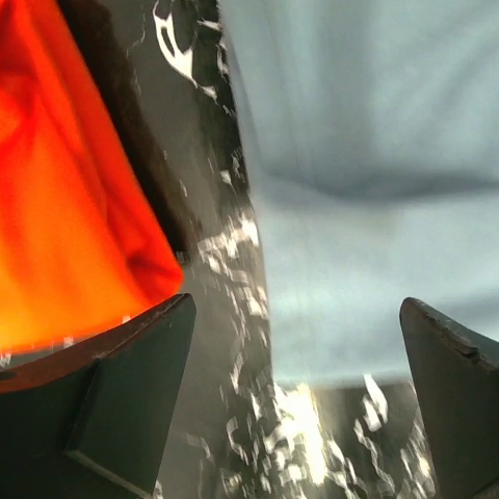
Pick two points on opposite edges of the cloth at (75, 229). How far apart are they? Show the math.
True size: about 12.7 cm
Endpoints: (75, 46), (75, 337)
Apparent size = 337 - 46 = 291 px
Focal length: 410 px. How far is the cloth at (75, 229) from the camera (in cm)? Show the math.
Depth = focal length * true size / apparent size = 410 * 12.7 / 291 = 17.9 cm
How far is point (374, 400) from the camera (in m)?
0.258
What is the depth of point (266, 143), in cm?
18.7
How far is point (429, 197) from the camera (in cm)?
19.5
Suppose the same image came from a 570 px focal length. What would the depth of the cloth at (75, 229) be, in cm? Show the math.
Depth = focal length * true size / apparent size = 570 * 12.7 / 291 = 24.9 cm
